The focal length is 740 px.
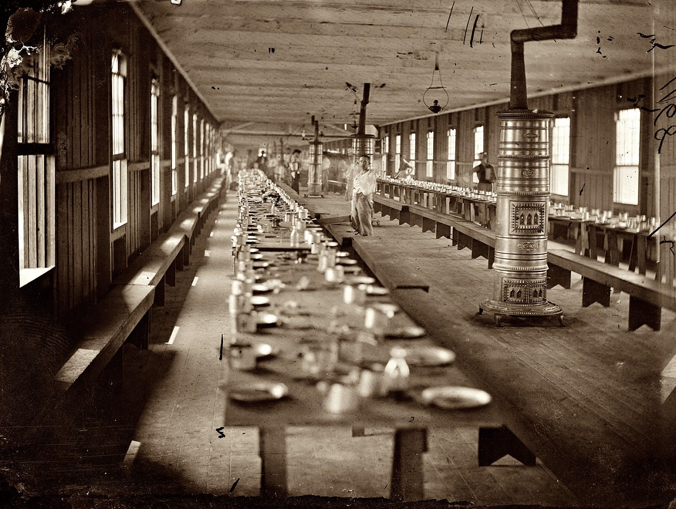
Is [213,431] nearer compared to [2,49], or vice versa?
[2,49]

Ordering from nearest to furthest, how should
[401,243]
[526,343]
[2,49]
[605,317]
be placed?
[2,49] < [526,343] < [605,317] < [401,243]

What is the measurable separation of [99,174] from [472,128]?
1170cm

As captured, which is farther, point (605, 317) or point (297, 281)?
point (605, 317)

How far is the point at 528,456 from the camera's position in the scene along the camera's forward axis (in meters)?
4.09

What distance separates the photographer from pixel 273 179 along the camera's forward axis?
35.2 m

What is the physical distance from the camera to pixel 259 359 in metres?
4.05

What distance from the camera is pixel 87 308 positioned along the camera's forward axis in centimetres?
523

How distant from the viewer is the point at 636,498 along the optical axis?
3.44 meters

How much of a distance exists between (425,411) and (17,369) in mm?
2190

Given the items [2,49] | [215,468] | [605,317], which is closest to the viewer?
[2,49]

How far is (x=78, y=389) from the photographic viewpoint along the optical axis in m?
3.35

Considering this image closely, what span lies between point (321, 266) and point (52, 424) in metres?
2.74

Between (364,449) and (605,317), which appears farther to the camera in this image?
(605,317)

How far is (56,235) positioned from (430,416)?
241cm

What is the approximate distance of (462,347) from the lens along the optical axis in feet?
20.7

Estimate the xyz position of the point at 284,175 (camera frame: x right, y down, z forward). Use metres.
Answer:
(-2.41, -3.58, 33.38)

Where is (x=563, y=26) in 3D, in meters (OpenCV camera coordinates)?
(1.88, -1.90, 6.15)

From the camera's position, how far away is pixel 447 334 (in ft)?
23.3

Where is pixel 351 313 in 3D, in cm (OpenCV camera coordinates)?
(9, 37, 469)

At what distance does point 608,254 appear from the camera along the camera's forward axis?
31.9 ft

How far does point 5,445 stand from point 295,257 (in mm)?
3134

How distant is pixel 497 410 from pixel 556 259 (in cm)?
474
